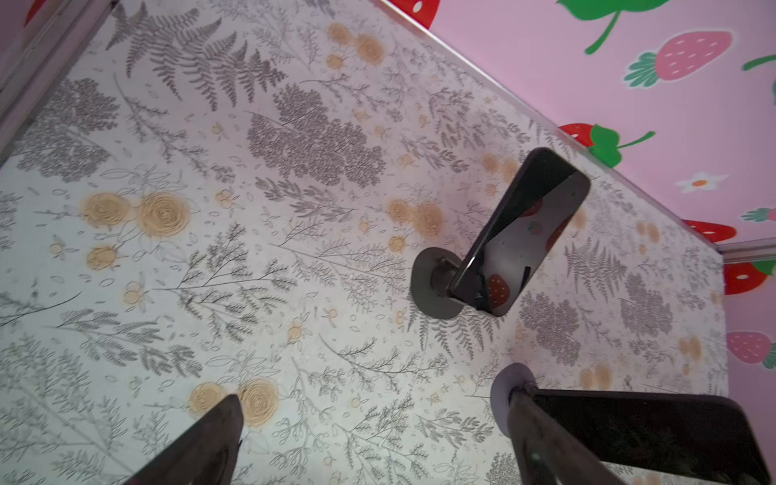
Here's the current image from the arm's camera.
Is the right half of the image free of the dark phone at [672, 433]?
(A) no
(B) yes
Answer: A
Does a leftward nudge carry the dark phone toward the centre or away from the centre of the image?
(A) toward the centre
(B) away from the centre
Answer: A
